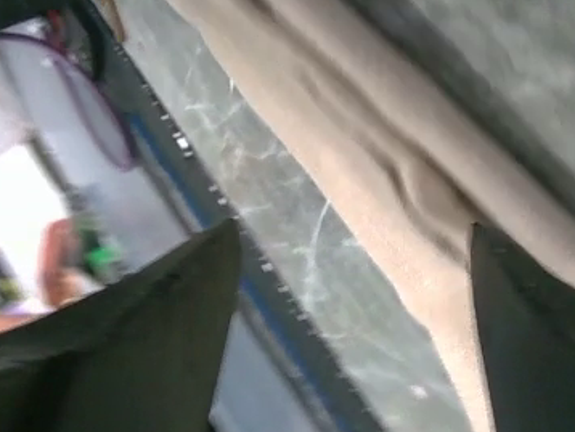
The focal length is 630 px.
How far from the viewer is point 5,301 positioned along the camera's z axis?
2648 mm

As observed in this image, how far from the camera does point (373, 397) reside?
0.36m

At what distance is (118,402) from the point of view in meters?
0.09

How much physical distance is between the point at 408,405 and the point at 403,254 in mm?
143

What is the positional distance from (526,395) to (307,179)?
0.697 ft

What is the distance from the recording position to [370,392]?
0.36 m

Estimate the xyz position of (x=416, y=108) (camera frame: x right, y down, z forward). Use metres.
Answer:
(0.038, -0.032, 0.181)

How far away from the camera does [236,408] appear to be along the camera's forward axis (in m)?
0.73

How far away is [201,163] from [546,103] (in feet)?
0.96

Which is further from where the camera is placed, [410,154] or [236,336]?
[236,336]

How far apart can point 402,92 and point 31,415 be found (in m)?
0.14

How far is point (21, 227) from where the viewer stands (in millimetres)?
2609

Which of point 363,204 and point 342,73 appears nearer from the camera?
point 342,73

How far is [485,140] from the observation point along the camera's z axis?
17.6 cm

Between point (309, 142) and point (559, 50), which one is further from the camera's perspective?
point (309, 142)

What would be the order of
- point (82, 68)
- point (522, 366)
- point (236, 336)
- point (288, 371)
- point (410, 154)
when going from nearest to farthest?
point (522, 366), point (410, 154), point (288, 371), point (82, 68), point (236, 336)

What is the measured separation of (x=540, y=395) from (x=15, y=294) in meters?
2.78

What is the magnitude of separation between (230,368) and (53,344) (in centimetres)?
57.5

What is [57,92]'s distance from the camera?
2.402 feet

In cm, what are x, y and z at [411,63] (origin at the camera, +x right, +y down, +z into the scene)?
(3.9, -4.8, 19.2)

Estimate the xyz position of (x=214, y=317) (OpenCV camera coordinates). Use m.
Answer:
(-0.014, 0.020, 0.131)

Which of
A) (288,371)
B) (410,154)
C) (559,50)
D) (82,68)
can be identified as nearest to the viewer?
(559,50)

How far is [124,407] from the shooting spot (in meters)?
0.09
